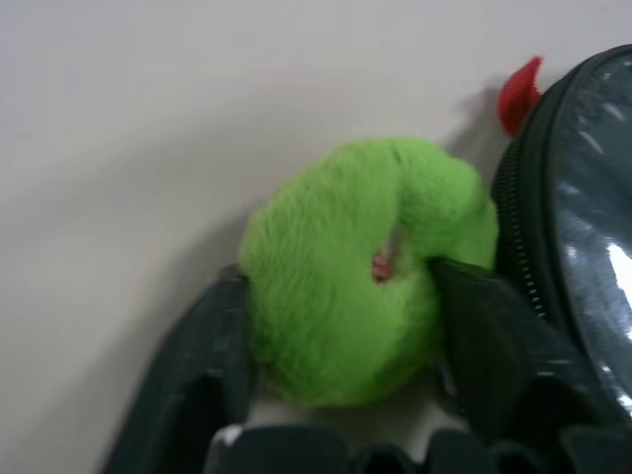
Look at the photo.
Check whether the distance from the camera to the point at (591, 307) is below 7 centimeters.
nope

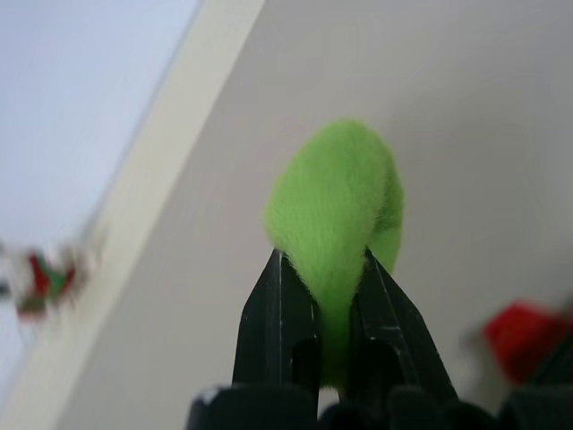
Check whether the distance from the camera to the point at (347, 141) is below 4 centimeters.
nope

